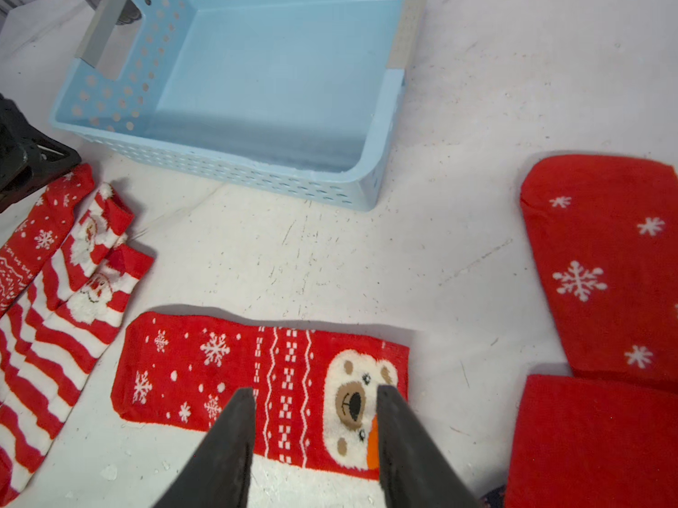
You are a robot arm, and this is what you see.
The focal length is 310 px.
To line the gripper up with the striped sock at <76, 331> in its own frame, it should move 229 millimeters left and 126 millimeters down.
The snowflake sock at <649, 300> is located 204 millimeters from the end effector's fingertips.
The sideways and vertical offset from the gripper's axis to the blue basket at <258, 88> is 57 millimeters left and 69 millimeters up.
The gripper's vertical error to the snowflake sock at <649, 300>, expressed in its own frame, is 22 millimeters down.
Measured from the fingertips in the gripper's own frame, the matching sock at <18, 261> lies 340 millimeters left, 100 millimeters down and 235 millimeters forward.
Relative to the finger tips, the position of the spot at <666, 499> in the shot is lower.
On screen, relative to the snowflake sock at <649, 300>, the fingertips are lower.
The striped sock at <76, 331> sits 306 millimeters from the gripper's fingertips.
